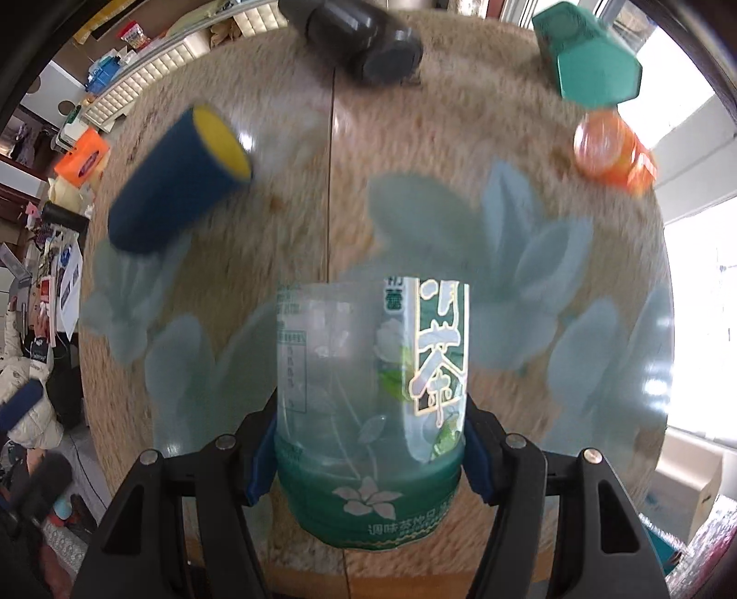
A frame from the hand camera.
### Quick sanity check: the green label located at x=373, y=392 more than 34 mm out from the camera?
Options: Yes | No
Yes

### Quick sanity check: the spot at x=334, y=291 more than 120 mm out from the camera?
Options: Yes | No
No

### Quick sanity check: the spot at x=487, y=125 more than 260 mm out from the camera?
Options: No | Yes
No

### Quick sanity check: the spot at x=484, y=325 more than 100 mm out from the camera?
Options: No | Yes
Yes

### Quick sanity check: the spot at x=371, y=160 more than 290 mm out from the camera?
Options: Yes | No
No

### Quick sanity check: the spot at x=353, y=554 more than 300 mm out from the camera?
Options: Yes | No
No

